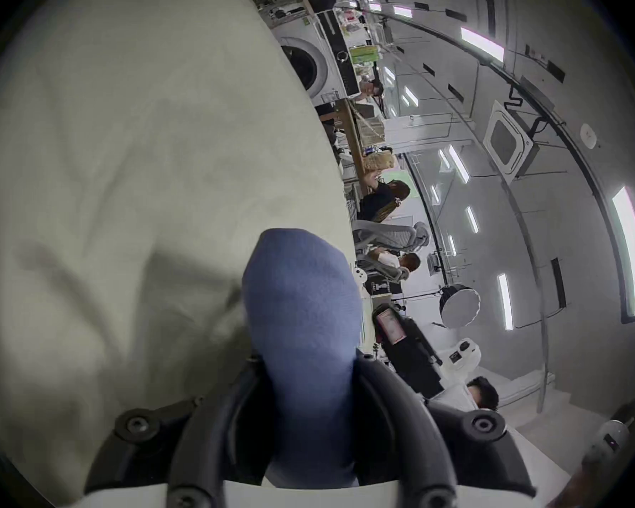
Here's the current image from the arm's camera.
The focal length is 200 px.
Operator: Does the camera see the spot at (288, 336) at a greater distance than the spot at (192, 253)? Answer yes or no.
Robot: no
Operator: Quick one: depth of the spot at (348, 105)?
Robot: 112.3 centimetres
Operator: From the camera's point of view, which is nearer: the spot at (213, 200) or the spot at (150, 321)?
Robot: the spot at (150, 321)
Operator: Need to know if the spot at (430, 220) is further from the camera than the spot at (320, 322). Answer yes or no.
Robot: yes
